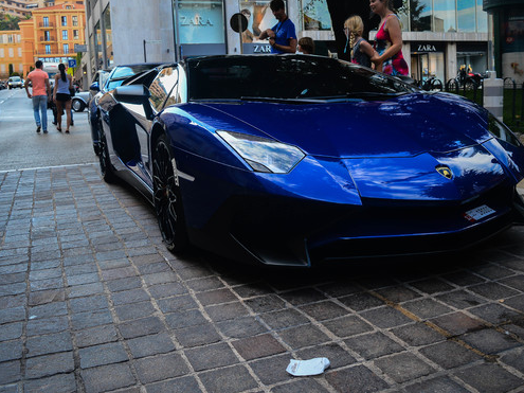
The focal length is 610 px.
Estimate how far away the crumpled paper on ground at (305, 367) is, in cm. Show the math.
Opposite edges: (285, 368), (329, 365)
Physical size ~ 16.4 cm
Size in pixels = sqrt((329 - 285)**2 + (368 - 365)**2) = 44 px
Depth = focal length * physical size / size in pixels = 610 * 16.4 / 44 = 227.4 cm
